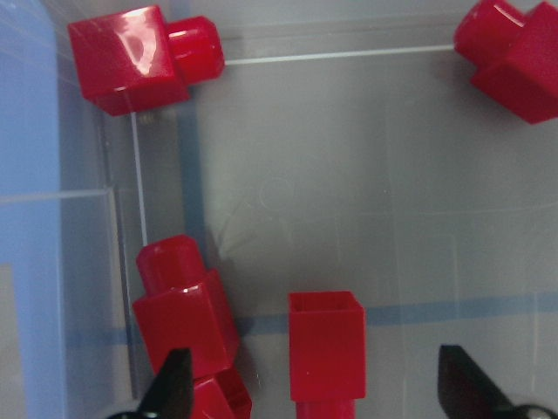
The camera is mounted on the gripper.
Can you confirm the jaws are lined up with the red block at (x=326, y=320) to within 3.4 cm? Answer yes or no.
Yes

